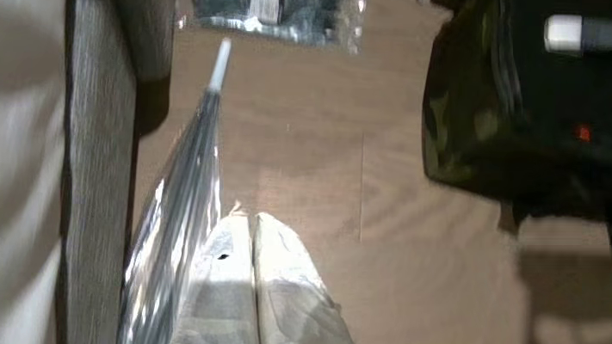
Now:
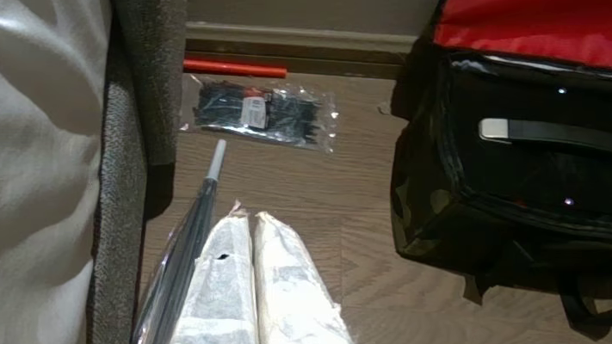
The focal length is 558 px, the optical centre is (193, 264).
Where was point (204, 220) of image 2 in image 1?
[204, 145]
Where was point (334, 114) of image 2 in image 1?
[361, 4]
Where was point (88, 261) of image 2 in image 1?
[53, 248]
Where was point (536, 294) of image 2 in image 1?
[580, 223]
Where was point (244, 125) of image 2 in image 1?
[253, 17]
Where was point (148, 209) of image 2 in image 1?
[140, 130]
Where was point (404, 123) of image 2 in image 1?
[447, 15]
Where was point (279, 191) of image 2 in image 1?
[293, 102]
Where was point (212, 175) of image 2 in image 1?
[214, 84]
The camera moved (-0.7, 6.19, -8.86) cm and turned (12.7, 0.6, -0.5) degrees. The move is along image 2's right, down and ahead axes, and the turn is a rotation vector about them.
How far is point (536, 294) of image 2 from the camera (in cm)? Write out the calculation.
In image 1: (580, 223)
Lens distortion: too large to triangulate
Estimated depth ≈ 74.1 cm
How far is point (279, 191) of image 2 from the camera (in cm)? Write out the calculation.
In image 1: (293, 102)
Lens distortion: small
With the camera's turn undone = (293, 102) rotated by (-12.7, -0.6, 0.5) degrees = (284, 231)
Disparity in y = 231 − 191 = 40 px
Pixels from centre = 231 − 264 = -33 px
Depth = (focal length × move down − pixels from centre × move ahead) / disparity = (558 × 6.19 − (-33) × (-8.86)) / 40 = (3454.02 − 292.38) / 40 = 3161.64 / 40 = 79.0 cm
